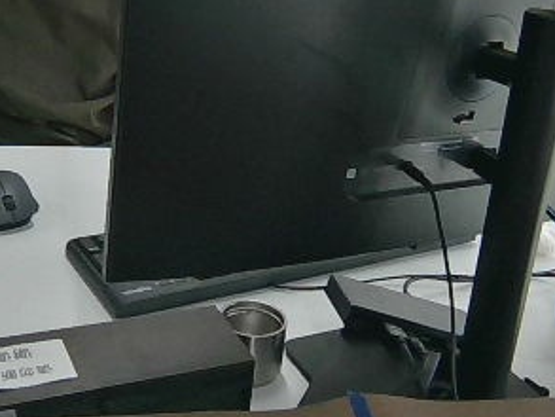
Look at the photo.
Checking: how far is the surface at column 125, row 336 from my camera right now? Use a full sentence.
The surface at column 125, row 336 sits 659 mm from the camera.

Check whether the distance from the camera to the surface at column 512, row 311 is below 300 mm. True or false?
False

Guess how far the surface at column 413, row 334 is from the lens. Use a full sentence.
The range from the camera to the surface at column 413, row 334 is 747 mm.

Which is nearer in depth, the surface at column 38, row 181 or the surface at column 224, row 294? Use a full sentence.
Comparing how far the surface at column 38, row 181 and the surface at column 224, row 294 are from the camera, the nearer is the surface at column 224, row 294.

I'd like the distance from the camera to the surface at column 370, row 179. Use a full sentence.
The range from the camera to the surface at column 370, row 179 is 646 mm.

How far away from the viewer does the surface at column 220, row 361 sit? Use a full sentence.
The camera sees the surface at column 220, row 361 at a depth of 641 mm.

Can you measure the surface at column 220, row 361 to the surface at column 512, row 311? Use a full sentence.
The actual distance between the surface at column 220, row 361 and the surface at column 512, row 311 is close to 213 mm.

